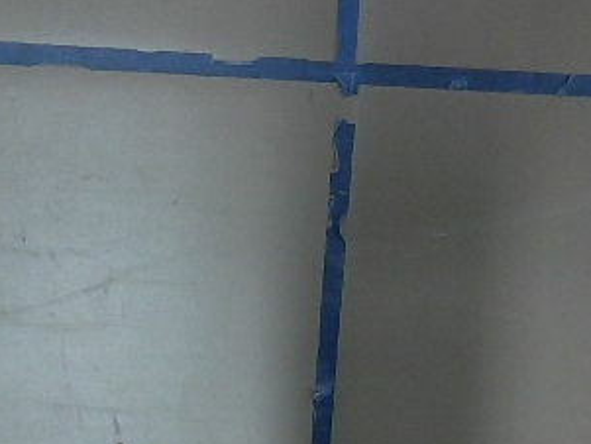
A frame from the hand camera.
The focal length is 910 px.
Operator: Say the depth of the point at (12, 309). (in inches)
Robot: Approx. 17.6 in.
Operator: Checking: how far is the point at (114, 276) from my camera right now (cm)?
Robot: Approx. 44.6 cm.
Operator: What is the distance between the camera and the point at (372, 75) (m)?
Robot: Approx. 0.439 m.
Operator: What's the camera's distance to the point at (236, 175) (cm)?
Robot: Approx. 44.2 cm.
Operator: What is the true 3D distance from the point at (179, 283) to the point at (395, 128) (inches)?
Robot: Approx. 5.1 in.
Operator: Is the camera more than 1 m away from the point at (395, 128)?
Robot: Nope.
